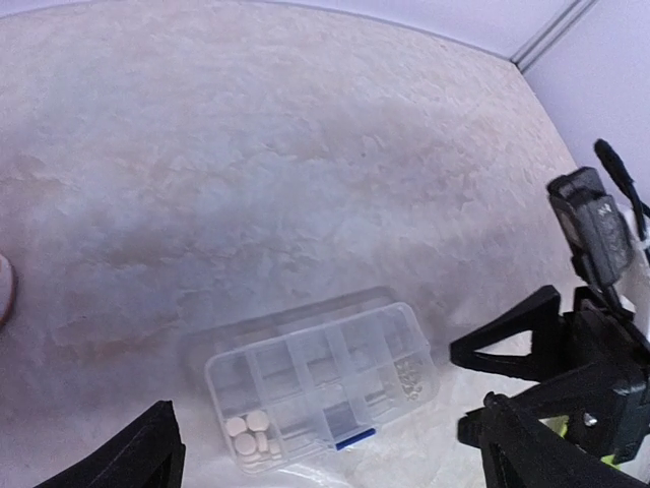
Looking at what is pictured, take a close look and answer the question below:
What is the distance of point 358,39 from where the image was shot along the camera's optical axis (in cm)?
35.5

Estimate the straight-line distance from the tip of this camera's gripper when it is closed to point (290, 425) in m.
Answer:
0.104

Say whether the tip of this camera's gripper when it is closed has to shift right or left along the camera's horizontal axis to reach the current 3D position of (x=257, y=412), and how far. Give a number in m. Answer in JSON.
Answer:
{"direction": "left", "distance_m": 0.039}

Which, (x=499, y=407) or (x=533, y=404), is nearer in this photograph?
(x=499, y=407)

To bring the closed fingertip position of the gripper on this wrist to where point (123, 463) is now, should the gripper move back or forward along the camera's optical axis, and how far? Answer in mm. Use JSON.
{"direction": "back", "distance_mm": 31}

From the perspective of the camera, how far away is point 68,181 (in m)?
0.186

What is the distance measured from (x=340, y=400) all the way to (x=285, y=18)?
1.172 feet

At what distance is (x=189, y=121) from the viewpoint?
23.6 centimetres

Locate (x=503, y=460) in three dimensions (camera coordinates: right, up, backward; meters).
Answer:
(0.049, -0.060, -0.079)

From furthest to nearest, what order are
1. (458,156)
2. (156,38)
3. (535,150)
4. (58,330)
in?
(535,150), (458,156), (156,38), (58,330)

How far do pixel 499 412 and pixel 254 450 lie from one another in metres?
0.139

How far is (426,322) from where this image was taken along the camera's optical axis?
0.242 meters

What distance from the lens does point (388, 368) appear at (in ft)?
0.716

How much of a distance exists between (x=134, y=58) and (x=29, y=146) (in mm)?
114

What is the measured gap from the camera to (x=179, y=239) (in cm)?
20.2

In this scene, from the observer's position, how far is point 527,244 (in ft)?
1.062

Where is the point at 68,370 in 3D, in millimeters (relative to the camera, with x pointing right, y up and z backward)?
(-137, -67, -149)

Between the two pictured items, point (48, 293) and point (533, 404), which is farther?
point (48, 293)

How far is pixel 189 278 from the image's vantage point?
0.195 metres

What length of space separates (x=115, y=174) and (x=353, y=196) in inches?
6.60

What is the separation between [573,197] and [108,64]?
32.5cm

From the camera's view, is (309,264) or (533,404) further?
(309,264)

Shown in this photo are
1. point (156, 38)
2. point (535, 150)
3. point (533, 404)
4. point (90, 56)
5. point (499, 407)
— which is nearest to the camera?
point (499, 407)

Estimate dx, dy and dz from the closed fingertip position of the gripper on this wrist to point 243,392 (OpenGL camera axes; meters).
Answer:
(-0.047, -0.030, -0.088)

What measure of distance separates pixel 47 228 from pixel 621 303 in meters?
0.324

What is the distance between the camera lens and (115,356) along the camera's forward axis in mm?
163

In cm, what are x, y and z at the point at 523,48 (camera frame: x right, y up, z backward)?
(37.3, 37.0, -53.7)
